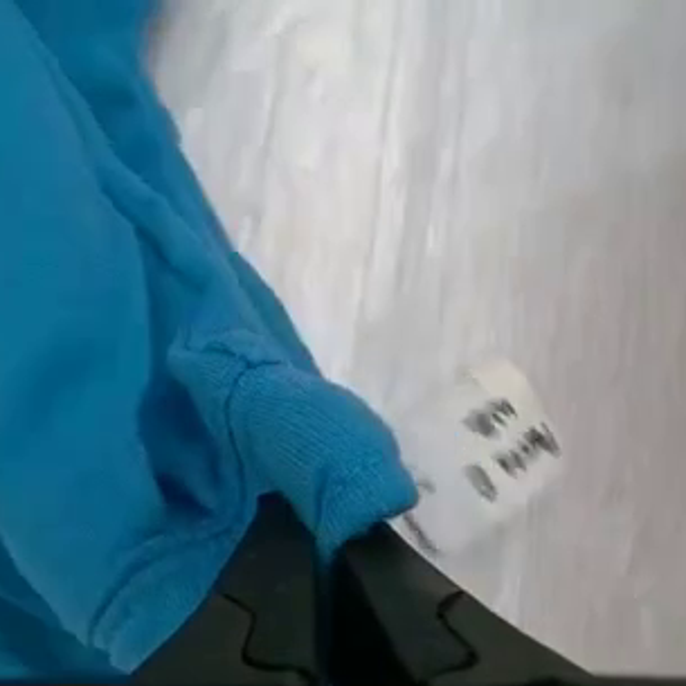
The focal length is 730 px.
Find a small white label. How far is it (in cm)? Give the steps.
Pixel: (480, 437)
Endpoints: (434, 402), (510, 516)
Span in pixels = √((510 − 434)² + (516 − 402)²) = 137 px
Real span ≈ 3.5 cm
Distance = focal length × real span / span in pixels = 730 × 3.5 / 137 = 18.6 cm
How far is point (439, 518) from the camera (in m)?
0.187
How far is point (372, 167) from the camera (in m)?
0.205
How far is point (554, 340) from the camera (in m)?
0.201
